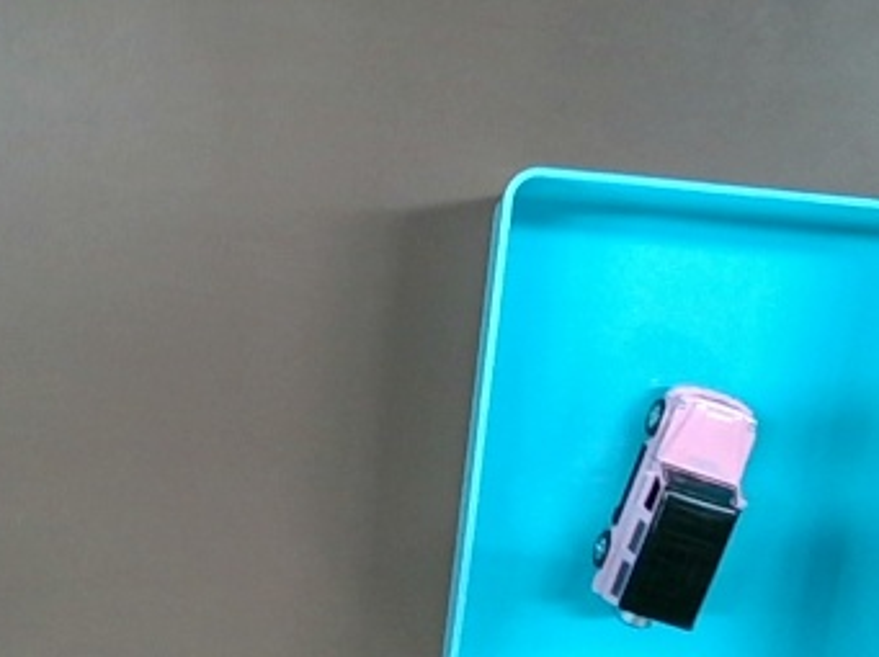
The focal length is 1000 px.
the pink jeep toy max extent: 13 cm.
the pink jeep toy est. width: 6 cm.
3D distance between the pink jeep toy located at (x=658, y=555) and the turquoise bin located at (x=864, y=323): 18 cm.
